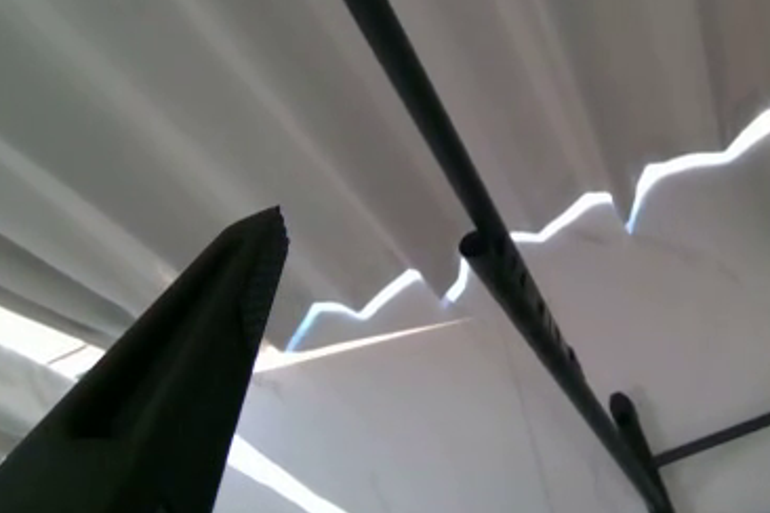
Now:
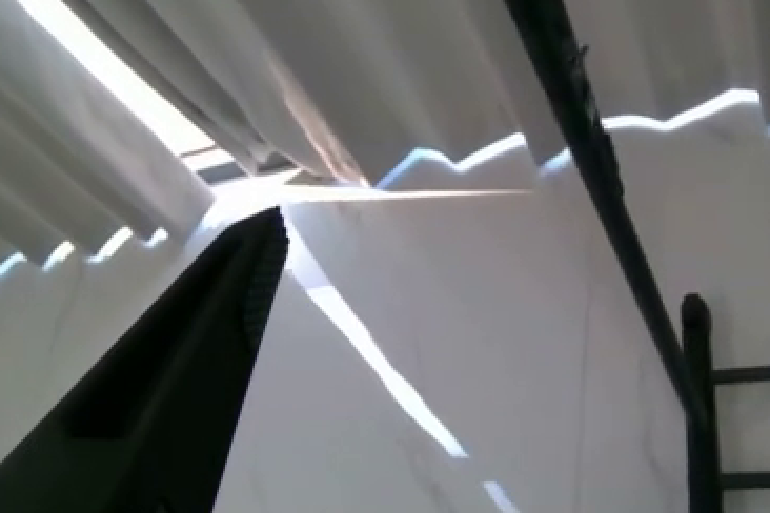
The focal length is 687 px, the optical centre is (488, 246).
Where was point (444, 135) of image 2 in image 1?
[339, 286]
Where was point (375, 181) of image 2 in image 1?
[283, 346]
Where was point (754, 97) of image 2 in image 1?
[606, 198]
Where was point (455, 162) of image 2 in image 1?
[357, 311]
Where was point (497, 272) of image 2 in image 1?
[434, 409]
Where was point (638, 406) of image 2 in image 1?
[601, 504]
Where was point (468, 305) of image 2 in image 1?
[417, 449]
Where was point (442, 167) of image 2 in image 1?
[346, 317]
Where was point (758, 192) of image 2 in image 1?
[636, 283]
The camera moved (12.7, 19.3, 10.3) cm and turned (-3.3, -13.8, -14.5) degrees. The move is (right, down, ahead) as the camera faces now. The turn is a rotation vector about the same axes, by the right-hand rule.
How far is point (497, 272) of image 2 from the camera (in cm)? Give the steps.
Match in image 1: (434, 409)
Lens distortion: small
Without the rotation = (434, 409) rotated by (3.3, 13.8, 14.5) degrees = (564, 371)
Disparity in y = 371 - 272 = 99 px
Pixels from centre = 371 - 246 = 125 px
Depth = (focal length * move down - pixels from centre * move ahead) / disparity = (687 * 19.3 - 125 * 10.3) / 99 = (13259.1 - 1287.5) / 99 = 11971.6 / 99 = 120.9 cm
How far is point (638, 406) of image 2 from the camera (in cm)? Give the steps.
Match in image 1: (601, 504)
Lens distortion: small
Without the rotation = (601, 504) rotated by (3.3, 13.8, 14.5) degrees = (707, 516)
Disparity in y = 516 - 406 = 110 px
Pixels from centre = 516 - 246 = 270 px
Depth = (focal length * move down - pixels from centre * move ahead) / disparity = (687 * 19.3 - 270 * 10.3) / 110 = (13259.1 - 2781) / 110 = 10478.1 / 110 = 95.3 cm
